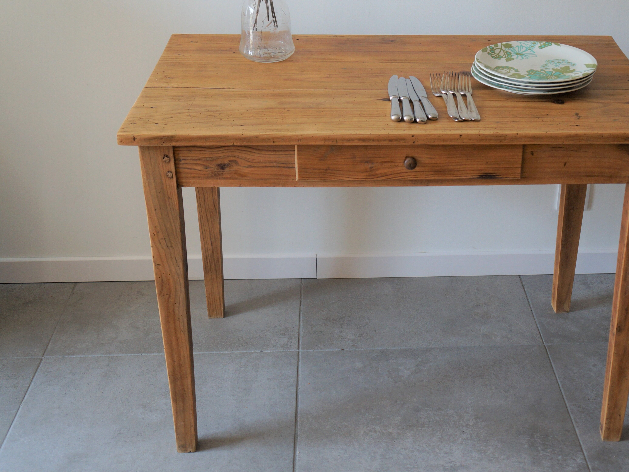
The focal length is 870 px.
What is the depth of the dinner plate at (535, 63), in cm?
171.3
